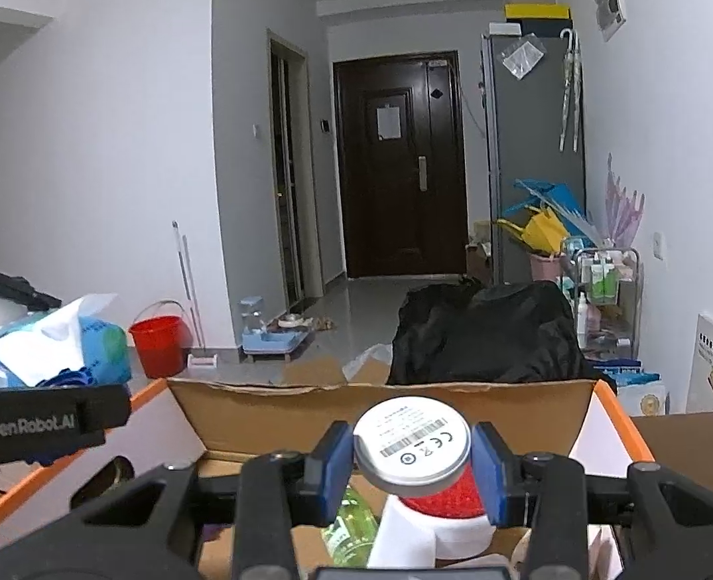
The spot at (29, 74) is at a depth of 273.8 cm.
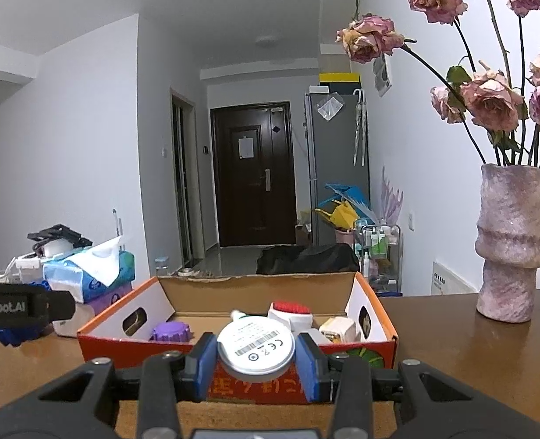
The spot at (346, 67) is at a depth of 342.8 cm.
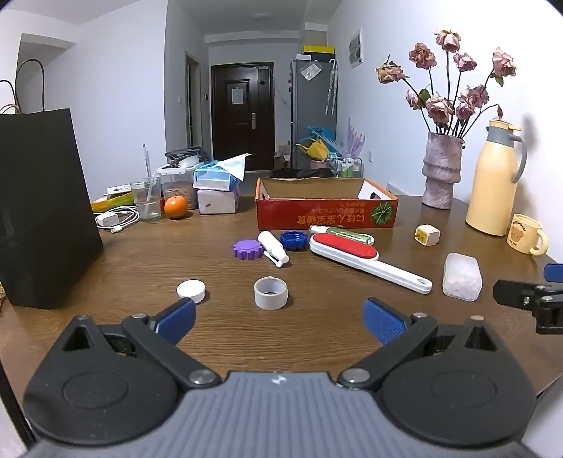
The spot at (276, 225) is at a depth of 58.4 cm.
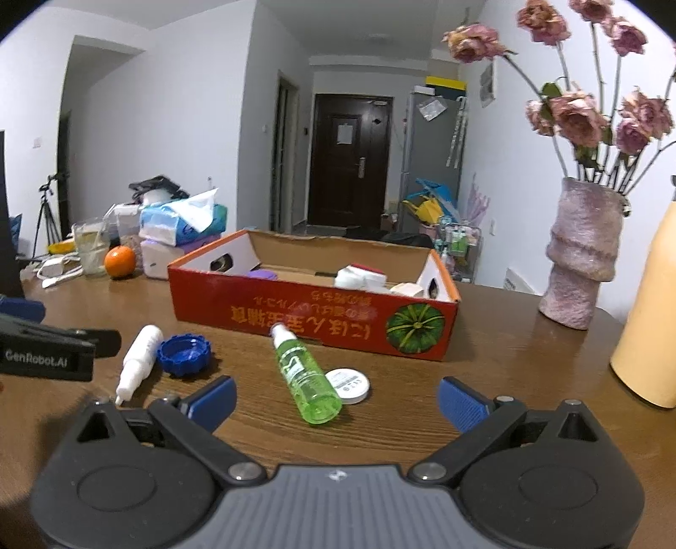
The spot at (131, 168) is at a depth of 261.0 cm.
